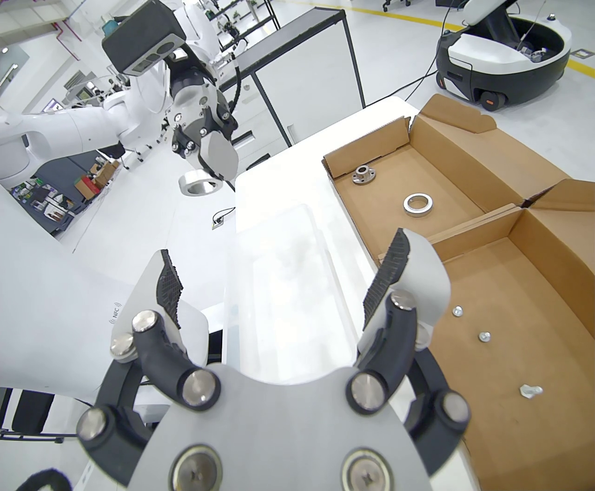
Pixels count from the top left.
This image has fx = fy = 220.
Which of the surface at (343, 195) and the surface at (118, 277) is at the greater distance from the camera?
surface at (118, 277)

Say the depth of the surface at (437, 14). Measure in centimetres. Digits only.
238.3

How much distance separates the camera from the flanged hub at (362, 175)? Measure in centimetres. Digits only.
52.5

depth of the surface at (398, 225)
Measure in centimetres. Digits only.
42.8

